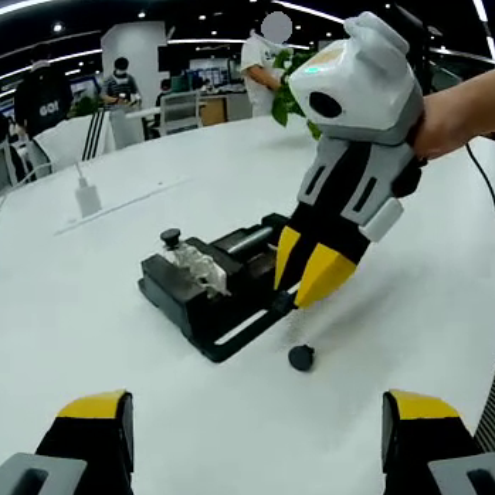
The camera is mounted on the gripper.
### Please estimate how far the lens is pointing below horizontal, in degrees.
31 degrees

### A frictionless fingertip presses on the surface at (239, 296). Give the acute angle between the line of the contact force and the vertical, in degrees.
80 degrees

